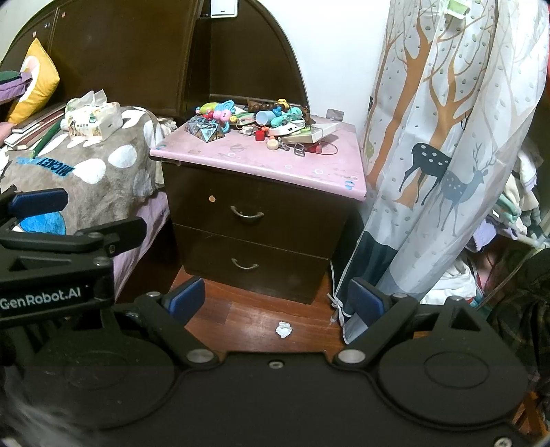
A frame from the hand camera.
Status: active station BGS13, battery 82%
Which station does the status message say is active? The active station is BGS13.
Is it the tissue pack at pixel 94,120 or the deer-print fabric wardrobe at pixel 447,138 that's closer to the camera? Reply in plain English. The deer-print fabric wardrobe, I think.
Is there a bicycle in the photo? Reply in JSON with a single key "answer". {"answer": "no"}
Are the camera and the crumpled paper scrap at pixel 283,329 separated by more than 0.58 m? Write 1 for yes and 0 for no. 1
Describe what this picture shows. Black gripper parts frame a bedroom scene with a dark cabinet that has a pink top covered in small colourful items, a bed on the left and a curtain with trees and deer on the right.
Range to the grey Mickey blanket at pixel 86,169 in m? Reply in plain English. Depth: 0.412 m.
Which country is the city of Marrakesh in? Morocco
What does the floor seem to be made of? The floor seems to be made of reddish-brown wood.
